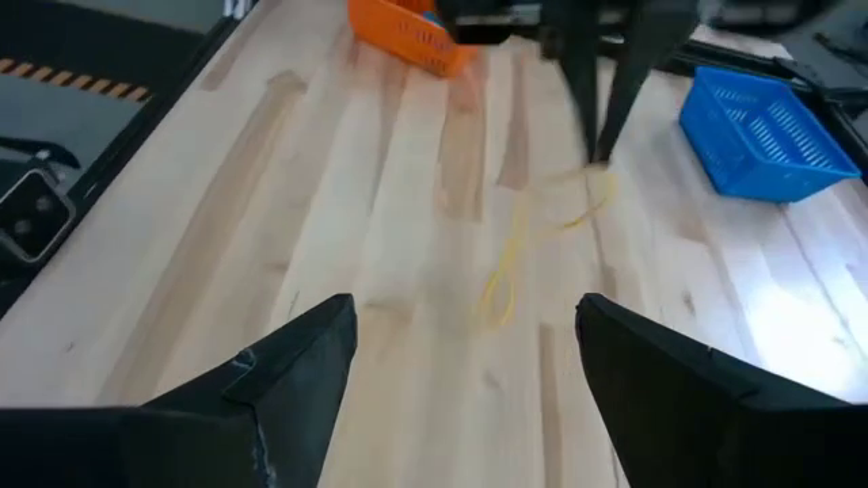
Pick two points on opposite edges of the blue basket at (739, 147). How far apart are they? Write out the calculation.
Actual span ≈ 16.5 cm
Edge pixels: (696, 72), (802, 197)
Span in pixels = √((802 − 696)² + (197 − 72)²) = 164 px
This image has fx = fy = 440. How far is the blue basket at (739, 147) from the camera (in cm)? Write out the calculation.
Depth = focal length × actual span ÷ span in pixels = 440 × 16.5 ÷ 164 = 44.3 cm
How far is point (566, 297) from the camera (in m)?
0.329
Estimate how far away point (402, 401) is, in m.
0.261
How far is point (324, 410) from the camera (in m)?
0.084
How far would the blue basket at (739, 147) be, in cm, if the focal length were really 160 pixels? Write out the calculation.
Depth = focal length × actual span ÷ span in pixels = 160 × 16.5 ÷ 164 = 16.1 cm
